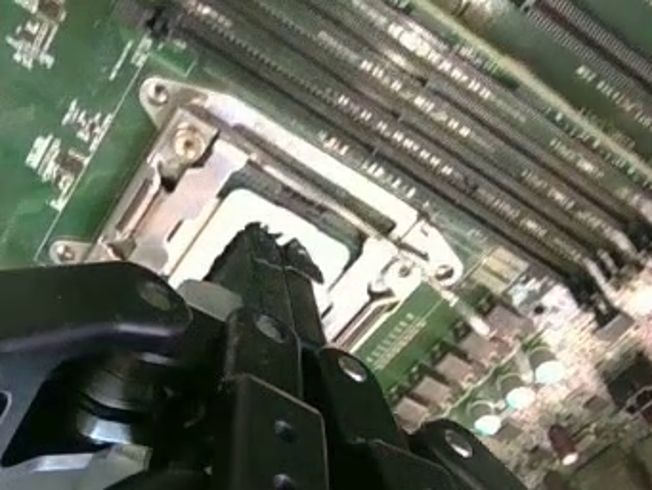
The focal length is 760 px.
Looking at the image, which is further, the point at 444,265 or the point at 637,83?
the point at 444,265

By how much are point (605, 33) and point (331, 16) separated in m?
0.062

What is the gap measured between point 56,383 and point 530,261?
5.92 inches

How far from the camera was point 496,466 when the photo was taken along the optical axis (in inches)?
4.68

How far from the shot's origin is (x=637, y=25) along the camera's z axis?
0.193 m

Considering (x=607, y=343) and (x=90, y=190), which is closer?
(x=90, y=190)

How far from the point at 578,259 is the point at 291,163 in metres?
0.085

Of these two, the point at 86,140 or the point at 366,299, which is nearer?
the point at 86,140

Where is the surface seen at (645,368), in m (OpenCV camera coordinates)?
(0.095, 0.038, 0.241)

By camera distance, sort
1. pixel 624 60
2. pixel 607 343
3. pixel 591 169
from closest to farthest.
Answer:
1. pixel 624 60
2. pixel 591 169
3. pixel 607 343

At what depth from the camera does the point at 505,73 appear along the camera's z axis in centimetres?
19.5

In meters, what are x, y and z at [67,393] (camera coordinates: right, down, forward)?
(-0.036, 0.020, 0.101)

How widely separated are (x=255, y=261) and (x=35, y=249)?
3.88 inches

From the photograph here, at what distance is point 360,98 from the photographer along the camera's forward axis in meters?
0.195

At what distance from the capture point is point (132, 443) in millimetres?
104

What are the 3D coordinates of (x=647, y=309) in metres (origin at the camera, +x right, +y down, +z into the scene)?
(0.083, 0.017, 0.211)

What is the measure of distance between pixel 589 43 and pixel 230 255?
0.320ft

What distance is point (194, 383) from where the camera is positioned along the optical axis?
109 mm

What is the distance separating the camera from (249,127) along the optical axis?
0.646 ft

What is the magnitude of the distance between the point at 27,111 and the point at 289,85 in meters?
0.068

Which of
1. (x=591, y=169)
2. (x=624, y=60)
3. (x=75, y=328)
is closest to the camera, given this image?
(x=75, y=328)

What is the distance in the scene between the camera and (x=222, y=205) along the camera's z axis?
200 millimetres

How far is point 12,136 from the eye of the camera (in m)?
0.195
